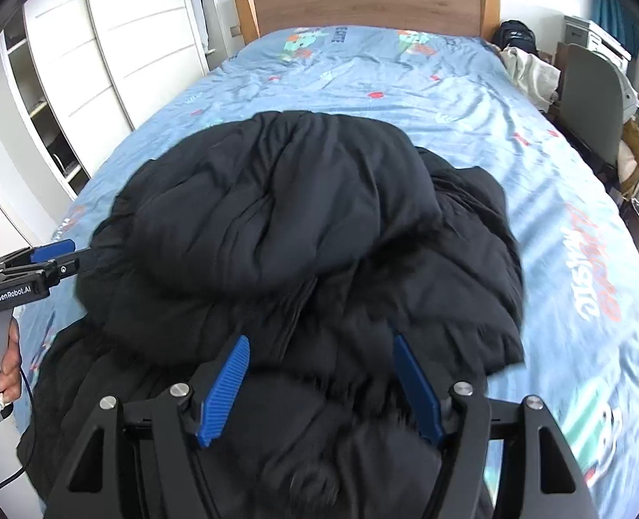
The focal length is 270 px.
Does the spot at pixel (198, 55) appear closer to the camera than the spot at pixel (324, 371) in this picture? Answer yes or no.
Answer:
No.
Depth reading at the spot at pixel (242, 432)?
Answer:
Roughly 131 mm.
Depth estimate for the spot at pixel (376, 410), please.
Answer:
158 mm, roughly.
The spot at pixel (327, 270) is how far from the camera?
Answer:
174 mm.
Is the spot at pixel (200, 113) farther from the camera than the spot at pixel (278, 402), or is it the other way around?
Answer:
The farther one is the spot at pixel (200, 113).
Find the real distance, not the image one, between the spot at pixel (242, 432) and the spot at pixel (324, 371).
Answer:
The distance is about 68 mm.
